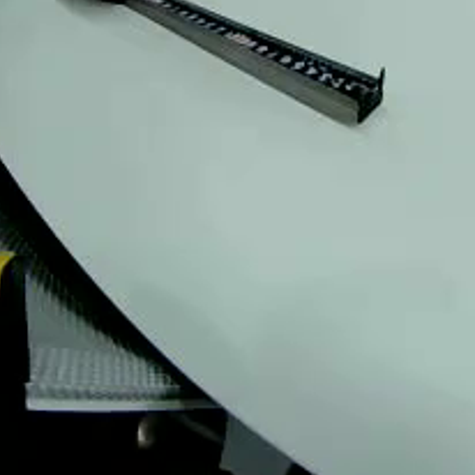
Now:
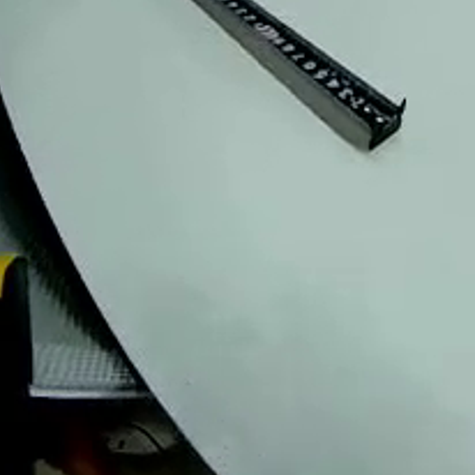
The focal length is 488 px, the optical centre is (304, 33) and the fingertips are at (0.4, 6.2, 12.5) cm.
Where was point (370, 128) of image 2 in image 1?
[356, 103]
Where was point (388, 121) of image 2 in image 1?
[371, 92]
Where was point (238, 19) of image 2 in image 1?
[209, 33]
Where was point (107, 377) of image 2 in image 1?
[139, 384]
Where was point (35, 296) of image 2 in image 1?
[41, 303]
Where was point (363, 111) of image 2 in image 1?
[345, 89]
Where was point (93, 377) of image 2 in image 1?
[119, 384]
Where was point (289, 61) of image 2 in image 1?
[266, 60]
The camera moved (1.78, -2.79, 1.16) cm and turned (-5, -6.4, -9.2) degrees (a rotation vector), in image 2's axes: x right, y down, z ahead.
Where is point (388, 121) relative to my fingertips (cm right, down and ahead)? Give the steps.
Same point in image 1: (371, 92)
Lens distortion: small
With the camera's turn undone = (371, 92) rotated by (5, 6.4, 9.2) degrees = (420, 65)
Parallax in y = 65 − 121 = -56 px
Pixels from centre = 65 − 33 = 32 px
Depth = (focal length × move down − pixels from centre × move ahead) / parallax = (488 × (-2.79) − 32 × 1.16) / (-56) = (-1361.52 − 37.12) / (-56) = -1398.64 / (-56) = 25.0 cm
Right of the camera = (x − centre x) × depth / focal length = (388 − 304) × 25.0 / 488 = 4.3 cm
Down from the camera = (y − centre y) × depth / focal length = (121 − 33) × 25.0 / 488 = 4.5 cm
Offset = (right, down, depth) − fingertips = (4.3, 4.5, 25.0) − (0.4, 6.2, 12.5) = (3.9, -1.7, 12.5) cm
If I closed now, would that point be between the fingertips? no
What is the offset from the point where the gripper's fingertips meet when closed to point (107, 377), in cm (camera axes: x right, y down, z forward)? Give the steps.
Same point in image 1: (139, 384)
Lens distortion: too large to triangulate
Depth by eye ≈ 15.1 cm
Right of the camera ≈ -8.1 cm
Down from the camera ≈ 14.1 cm
Offset = (right, down, depth) − fingertips = (-8.1, 14.1, 15.1) − (0.4, 6.2, 12.5) = (-8.5, 7.9, 2.6) cm
If I closed now, would that point be between the fingertips? no
